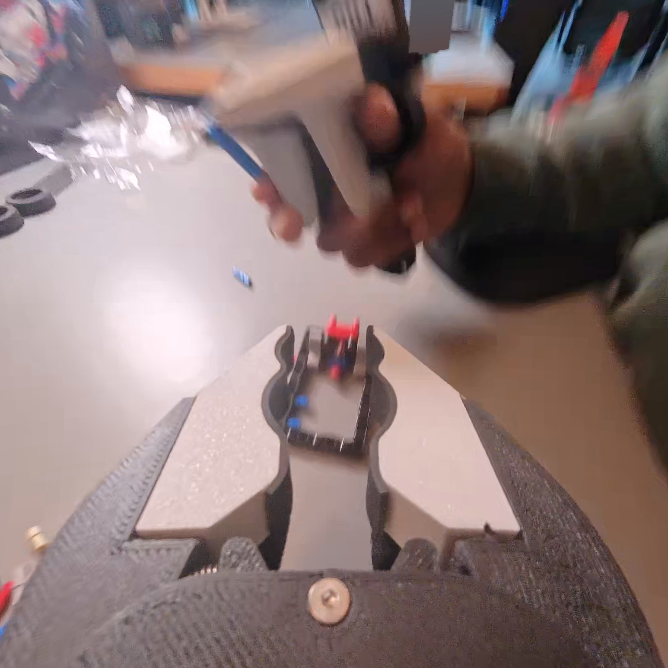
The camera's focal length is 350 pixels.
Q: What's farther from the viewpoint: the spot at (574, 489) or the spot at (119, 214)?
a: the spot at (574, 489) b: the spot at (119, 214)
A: b: the spot at (119, 214)
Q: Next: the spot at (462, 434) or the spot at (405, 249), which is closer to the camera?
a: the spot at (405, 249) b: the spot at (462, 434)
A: b: the spot at (462, 434)
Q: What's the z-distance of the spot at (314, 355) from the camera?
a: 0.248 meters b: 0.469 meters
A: a: 0.248 meters
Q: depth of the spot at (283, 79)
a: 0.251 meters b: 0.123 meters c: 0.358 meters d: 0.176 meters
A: b: 0.123 meters
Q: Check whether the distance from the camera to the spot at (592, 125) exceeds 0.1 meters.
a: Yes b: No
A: a: Yes
